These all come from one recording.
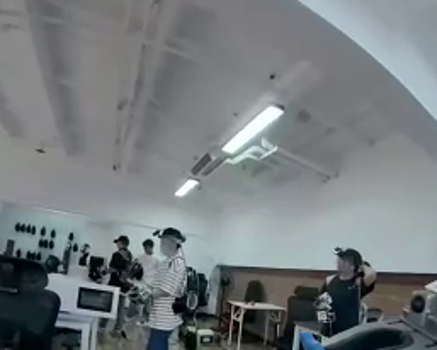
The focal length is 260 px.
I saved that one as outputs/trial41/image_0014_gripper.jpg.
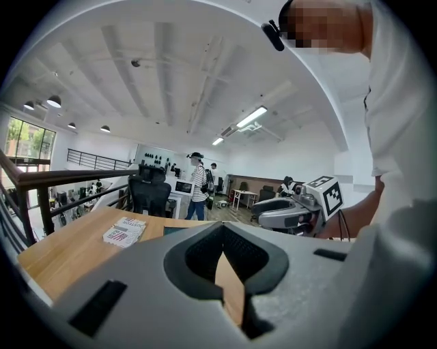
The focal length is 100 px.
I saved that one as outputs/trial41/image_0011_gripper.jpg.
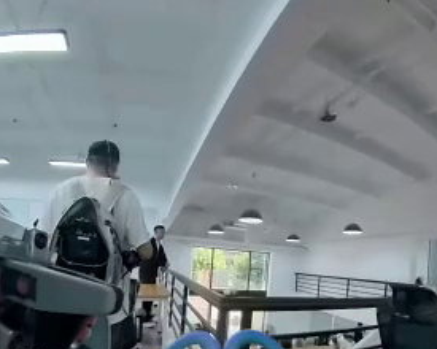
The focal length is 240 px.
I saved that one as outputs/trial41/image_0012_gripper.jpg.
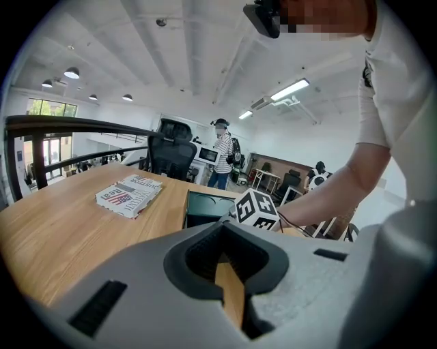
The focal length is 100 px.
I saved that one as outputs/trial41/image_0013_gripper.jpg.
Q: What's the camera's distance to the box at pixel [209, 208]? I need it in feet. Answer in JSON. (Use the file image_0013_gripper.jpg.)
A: {"value_ft": 1.1}
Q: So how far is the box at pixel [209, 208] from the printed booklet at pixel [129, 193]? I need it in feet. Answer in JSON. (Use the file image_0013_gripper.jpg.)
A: {"value_ft": 1.0}
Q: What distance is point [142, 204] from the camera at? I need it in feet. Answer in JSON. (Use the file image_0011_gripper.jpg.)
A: {"value_ft": 3.3}
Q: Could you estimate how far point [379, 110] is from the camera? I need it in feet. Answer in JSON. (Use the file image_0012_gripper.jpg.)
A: {"value_ft": 11.2}
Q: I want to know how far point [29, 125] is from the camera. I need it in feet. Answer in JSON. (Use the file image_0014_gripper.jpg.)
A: {"value_ft": 15.8}
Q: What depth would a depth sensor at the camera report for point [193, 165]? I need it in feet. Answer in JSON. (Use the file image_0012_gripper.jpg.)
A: {"value_ft": 8.0}
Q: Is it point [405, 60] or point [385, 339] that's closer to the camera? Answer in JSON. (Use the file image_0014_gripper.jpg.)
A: {"value": "point [385, 339]"}
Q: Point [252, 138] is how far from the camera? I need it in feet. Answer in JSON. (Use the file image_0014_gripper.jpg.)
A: {"value_ft": 11.2}
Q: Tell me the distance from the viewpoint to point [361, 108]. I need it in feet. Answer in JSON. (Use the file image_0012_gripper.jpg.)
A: {"value_ft": 11.5}
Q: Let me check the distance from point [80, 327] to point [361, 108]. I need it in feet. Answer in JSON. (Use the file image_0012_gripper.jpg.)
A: {"value_ft": 13.9}
